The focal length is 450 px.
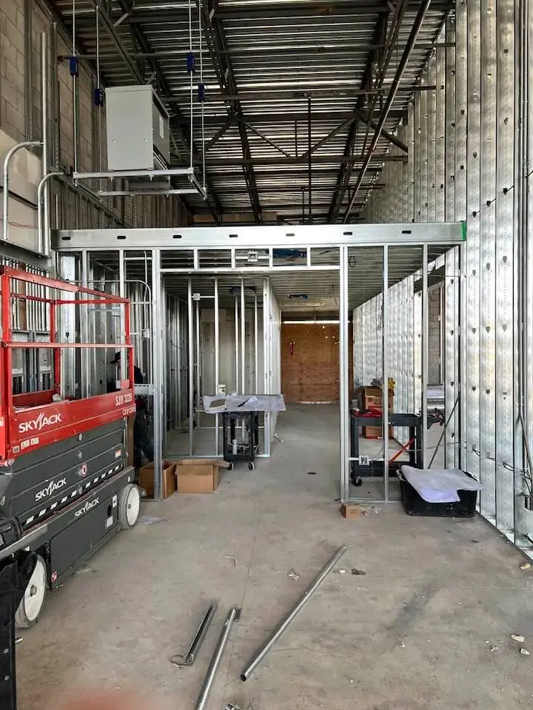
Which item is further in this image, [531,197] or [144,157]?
[144,157]

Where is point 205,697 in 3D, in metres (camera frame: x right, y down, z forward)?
(-0.31, 1.73, 2.26)

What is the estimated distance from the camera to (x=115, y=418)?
161 inches

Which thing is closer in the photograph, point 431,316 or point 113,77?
point 113,77

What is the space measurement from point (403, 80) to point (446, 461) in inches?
234

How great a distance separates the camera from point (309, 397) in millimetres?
16281

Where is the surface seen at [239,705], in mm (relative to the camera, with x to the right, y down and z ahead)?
(-135, 1757, 2236)

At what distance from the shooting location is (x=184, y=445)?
8.66 m

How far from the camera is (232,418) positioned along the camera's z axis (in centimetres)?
693

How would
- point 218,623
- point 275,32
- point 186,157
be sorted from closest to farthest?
1. point 218,623
2. point 275,32
3. point 186,157

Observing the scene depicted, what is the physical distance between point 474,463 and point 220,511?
2978 millimetres

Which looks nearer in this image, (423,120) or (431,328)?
(423,120)

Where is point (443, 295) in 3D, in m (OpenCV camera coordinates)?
(3.39, -1.15, 8.59)

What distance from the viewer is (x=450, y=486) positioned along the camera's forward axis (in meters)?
4.65

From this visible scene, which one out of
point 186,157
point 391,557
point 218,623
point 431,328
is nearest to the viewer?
point 218,623

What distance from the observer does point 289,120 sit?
7.89 meters

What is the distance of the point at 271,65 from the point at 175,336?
5.95 m

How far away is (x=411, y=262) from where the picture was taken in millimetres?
6266

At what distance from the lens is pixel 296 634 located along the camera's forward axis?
280cm

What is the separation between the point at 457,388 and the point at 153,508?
3.87 meters

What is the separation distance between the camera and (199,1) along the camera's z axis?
479cm

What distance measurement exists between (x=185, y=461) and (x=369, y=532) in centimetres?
269

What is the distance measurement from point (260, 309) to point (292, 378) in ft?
19.0
